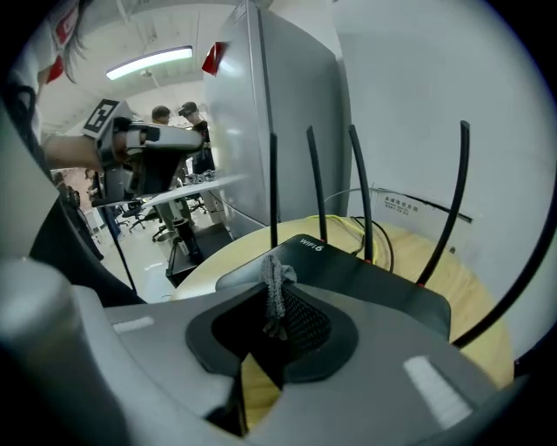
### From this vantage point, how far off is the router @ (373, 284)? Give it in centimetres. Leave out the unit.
12.0

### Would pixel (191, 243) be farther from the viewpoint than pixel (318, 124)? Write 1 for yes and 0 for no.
1

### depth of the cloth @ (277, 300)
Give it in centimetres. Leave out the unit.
9.4

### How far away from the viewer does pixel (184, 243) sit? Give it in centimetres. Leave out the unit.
55.4

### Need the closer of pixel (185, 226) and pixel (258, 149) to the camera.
pixel (258, 149)

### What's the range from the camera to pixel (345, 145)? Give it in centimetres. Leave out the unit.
56.0

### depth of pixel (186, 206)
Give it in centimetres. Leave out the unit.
105.6

